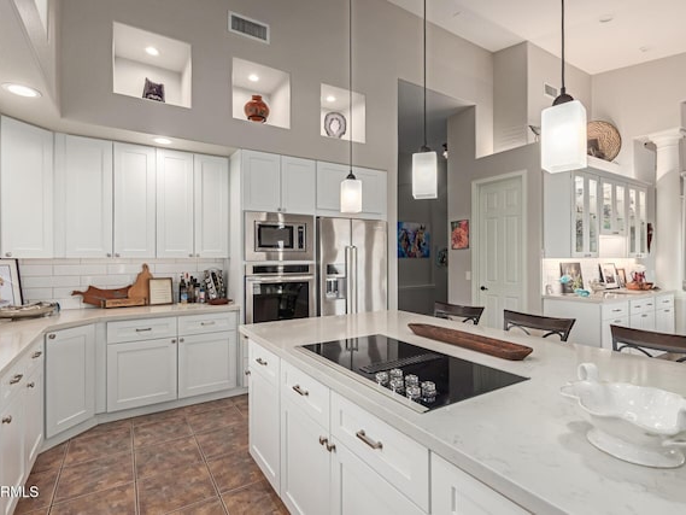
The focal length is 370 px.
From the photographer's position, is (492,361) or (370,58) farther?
(370,58)

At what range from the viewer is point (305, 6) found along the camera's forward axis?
4.02 m

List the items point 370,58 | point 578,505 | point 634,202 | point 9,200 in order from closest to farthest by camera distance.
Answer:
1. point 578,505
2. point 9,200
3. point 370,58
4. point 634,202

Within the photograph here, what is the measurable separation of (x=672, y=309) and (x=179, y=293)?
21.2 feet

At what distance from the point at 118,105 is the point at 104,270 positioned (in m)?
1.49

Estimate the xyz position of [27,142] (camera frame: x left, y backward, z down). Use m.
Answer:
(2.46, -2.88, -0.89)

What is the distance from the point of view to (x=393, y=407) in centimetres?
113

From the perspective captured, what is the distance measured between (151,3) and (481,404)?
395cm

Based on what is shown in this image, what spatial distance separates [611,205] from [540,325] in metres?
3.76

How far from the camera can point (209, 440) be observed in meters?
2.75

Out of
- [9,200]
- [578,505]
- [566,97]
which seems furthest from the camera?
[9,200]

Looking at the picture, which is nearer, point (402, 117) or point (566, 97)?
point (566, 97)

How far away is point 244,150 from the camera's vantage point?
3.63 m

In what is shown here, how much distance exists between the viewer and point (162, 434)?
285cm

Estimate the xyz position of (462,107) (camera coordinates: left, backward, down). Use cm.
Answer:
(-171, -539, -214)

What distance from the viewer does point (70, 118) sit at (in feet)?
9.39

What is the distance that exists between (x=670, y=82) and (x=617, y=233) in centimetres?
227

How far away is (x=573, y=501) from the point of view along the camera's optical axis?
699mm

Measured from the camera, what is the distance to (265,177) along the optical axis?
3.74 meters

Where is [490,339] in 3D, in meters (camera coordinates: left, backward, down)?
(-0.74, -1.90, 0.41)

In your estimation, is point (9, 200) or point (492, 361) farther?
point (9, 200)

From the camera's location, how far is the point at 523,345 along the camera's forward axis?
5.95 feet

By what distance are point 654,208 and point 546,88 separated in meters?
2.60
